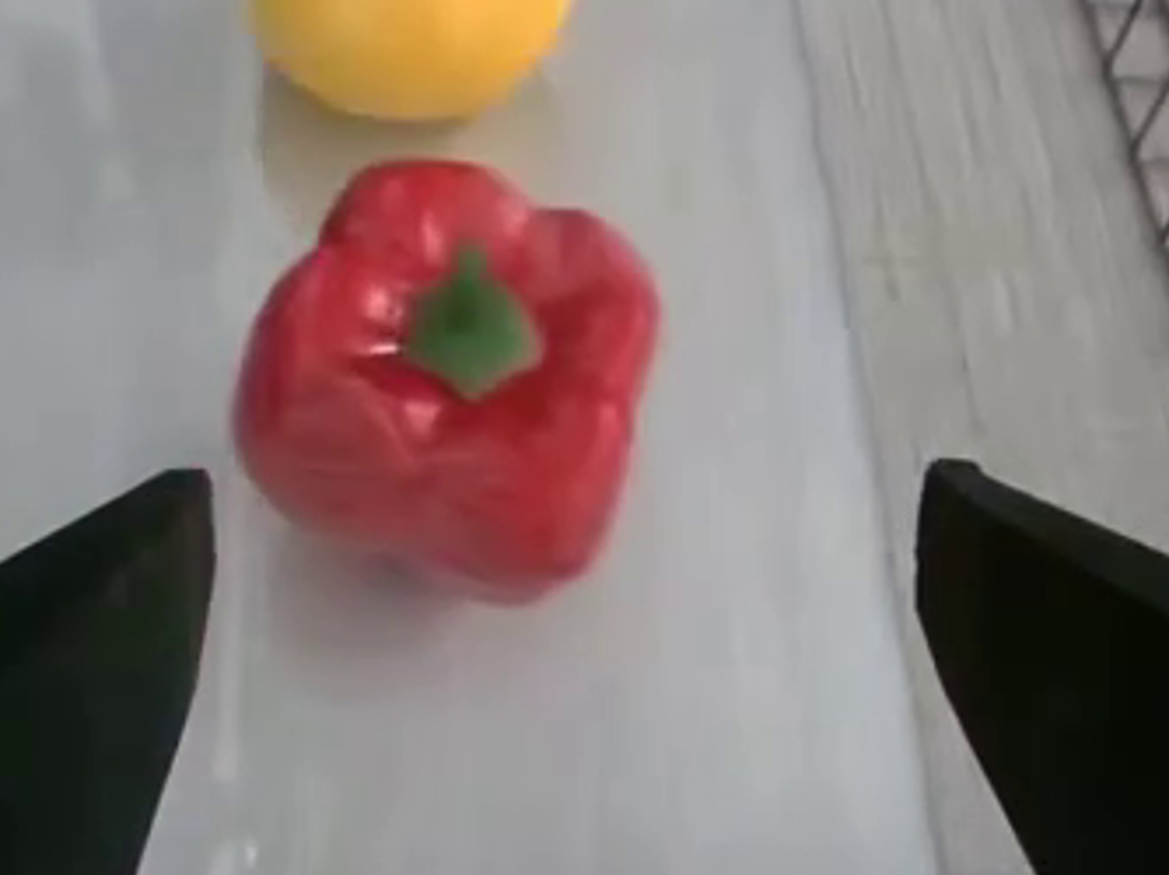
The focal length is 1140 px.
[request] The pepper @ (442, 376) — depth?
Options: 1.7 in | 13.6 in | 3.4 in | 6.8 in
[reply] 6.8 in
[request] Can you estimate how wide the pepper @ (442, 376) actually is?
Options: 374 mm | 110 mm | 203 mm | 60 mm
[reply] 60 mm
